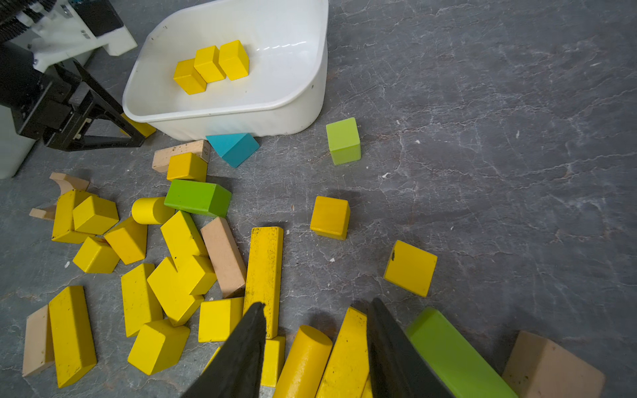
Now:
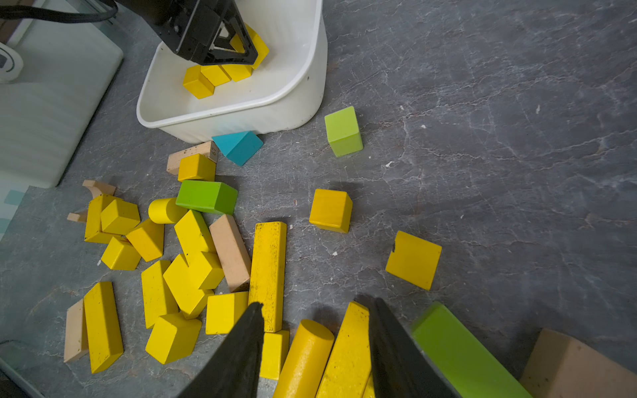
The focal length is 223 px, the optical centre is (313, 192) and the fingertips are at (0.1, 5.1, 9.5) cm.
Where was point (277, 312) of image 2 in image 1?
[274, 318]
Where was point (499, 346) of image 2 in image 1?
[484, 347]
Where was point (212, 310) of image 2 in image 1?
[205, 316]
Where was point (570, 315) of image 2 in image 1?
[542, 319]
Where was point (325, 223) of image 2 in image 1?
[326, 230]
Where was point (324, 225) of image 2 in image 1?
[324, 232]
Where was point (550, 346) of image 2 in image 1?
[529, 347]
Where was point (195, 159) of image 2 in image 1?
[187, 158]
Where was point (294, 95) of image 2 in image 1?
[298, 102]
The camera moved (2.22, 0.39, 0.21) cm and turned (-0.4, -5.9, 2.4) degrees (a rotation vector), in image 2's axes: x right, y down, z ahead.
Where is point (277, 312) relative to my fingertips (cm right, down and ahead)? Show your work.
Match in image 1: (274, 318)
Lens distortion: small
With the camera's turn undone = (274, 318) rotated by (0.4, 5.9, -2.4) degrees = (303, 316)
Shift in x = 303 - 277 = 26 px
Pixels from centre = 303 - 313 = -10 px
Depth = (focal length * move right - pixels from centre * move ahead) / shift = (223 * 2.22 - (-10) * 0.21) / 26 = (495.06 - (-2.1)) / 26 = 497.16 / 26 = 19.1 cm
Right of the camera: about -3.1 cm
Down from the camera: about 9.6 cm
From the fingertips = (right, down, depth) - fingertips = (-3.1, 9.6, 19.1) - (0.1, 5.1, 9.5) = (-3.2, 4.5, 9.6) cm
Is that point where the fingertips would close? no
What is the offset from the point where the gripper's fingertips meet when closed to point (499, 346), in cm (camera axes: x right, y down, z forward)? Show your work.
Match in image 1: (484, 347)
Lens distortion: small
With the camera's turn undone = (484, 347) rotated by (0.4, 5.9, -2.4) degrees = (530, 351)
Shift in x = 530 - 499 = 31 px
Pixels from centre = 530 - 313 = 217 px
Depth = (focal length * move right - pixels from centre * move ahead) / shift = (223 * 2.22 - 217 * 0.21) / 31 = (495.06 - 45.57) / 31 = 449.49 / 31 = 14.5 cm
Right of the camera: about 12.1 cm
Down from the camera: about 9.4 cm
From the fingertips = (right, down, depth) - fingertips = (12.1, 9.4, 14.5) - (0.1, 5.1, 9.5) = (12.0, 4.3, 5.0) cm
Is that point where the fingertips would close? no
